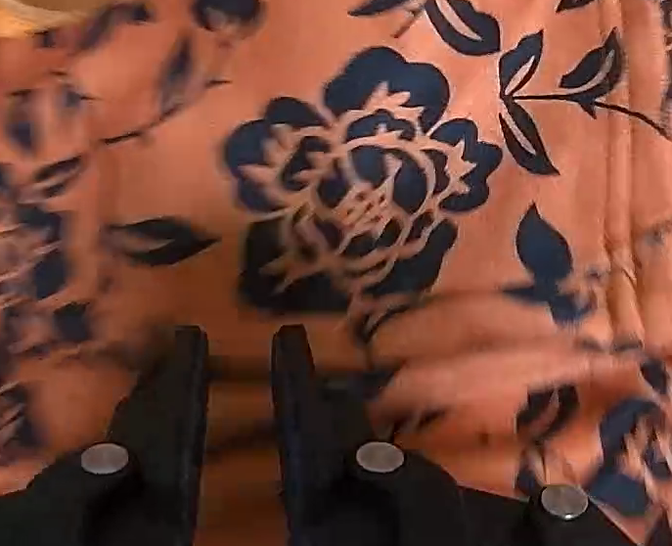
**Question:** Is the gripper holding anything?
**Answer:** No, its jaws are open with nothing clearly gripped between them.

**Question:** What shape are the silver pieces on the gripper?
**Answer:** Round, like discs

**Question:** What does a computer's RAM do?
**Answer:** Temporarily stores data in use

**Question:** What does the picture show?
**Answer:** A black two-fingered gripper is over wrinkled orange fabric with a dark blue floral print.

**Question:** At what distance from the camera does the spot at pixel (312, 44) appear?
**Answer:** 16 cm, roughly.

**Question:** The garment at pixel (371, 179) and the spot at pixel (588, 231): distance?
**Answer:** 6 cm or so.

**Question:** Along the viewing direction, how far away is the spot at pixel (459, 321)?
**Answer:** That's 14 cm.

